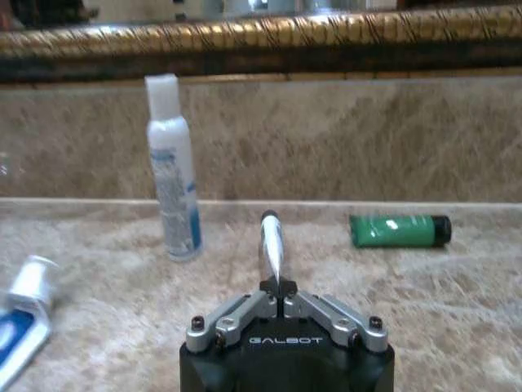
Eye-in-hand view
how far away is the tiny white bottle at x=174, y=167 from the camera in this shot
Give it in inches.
Depth: 9.9 inches.
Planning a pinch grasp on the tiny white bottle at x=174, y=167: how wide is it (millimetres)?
Best guess: 37 millimetres.
